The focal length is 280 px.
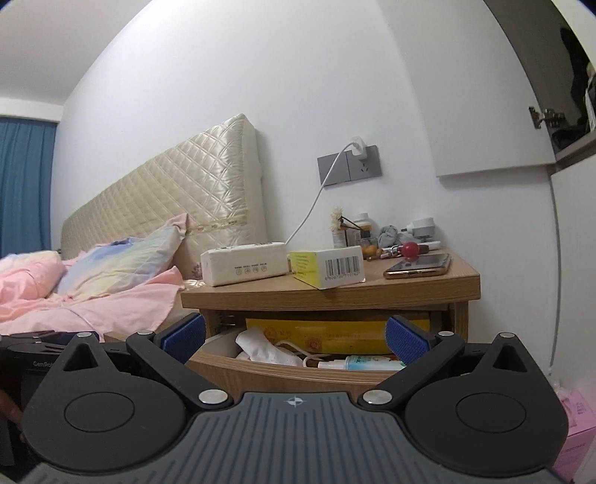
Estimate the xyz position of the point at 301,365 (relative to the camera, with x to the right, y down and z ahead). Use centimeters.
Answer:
(0.9, 15.6, 35.5)

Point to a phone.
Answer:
[419, 266]

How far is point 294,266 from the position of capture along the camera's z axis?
0.40 m

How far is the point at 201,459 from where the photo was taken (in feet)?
0.12

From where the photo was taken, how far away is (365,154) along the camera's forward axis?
67.8 cm

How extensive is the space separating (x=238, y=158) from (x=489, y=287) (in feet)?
2.50

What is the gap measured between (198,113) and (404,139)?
0.77 meters

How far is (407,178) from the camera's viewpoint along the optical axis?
650mm

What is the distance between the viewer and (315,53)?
72.2 centimetres

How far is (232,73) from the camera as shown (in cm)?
86.7

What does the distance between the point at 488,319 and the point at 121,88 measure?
81.48 inches

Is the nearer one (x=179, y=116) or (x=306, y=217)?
(x=306, y=217)

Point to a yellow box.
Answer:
(328, 268)

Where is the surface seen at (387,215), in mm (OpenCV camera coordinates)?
(235, -90, 683)

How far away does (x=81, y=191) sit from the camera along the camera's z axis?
1.53 m

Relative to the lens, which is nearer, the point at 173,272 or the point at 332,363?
the point at 332,363

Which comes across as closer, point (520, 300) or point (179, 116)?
point (520, 300)

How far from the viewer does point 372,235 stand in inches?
25.98

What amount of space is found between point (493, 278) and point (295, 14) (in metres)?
1.05

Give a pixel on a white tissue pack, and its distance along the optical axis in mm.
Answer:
(244,263), 440 mm
